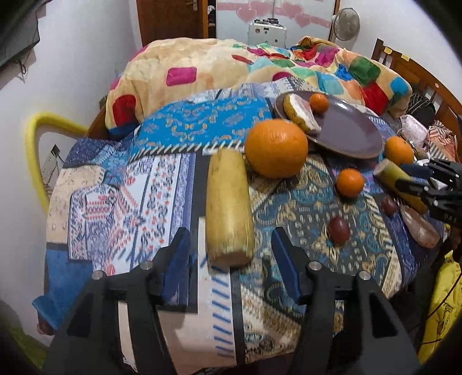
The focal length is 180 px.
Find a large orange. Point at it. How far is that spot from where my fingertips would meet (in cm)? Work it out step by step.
Where the fingertips would meet: pixel (231, 232), depth: about 13.1 cm
Large orange: pixel (275, 148), depth: about 15.3 cm
Ahead = object depth - fingertip depth = 15.3 - 13.1 = 2.2 cm
Right of the fingertips: about 4.0 cm
Down from the fingertips: about -6.8 cm
Straight-line distance = sqrt(ahead^2 + right^2 + down^2) = sqrt(2.2^2 + 4.0^2 + (-6.8)^2) = 8.2 cm
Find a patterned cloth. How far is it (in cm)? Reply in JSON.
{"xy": [130, 187], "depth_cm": 18.3}
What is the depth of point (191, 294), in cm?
11.8
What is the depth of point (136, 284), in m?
0.061
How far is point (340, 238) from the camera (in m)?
0.133
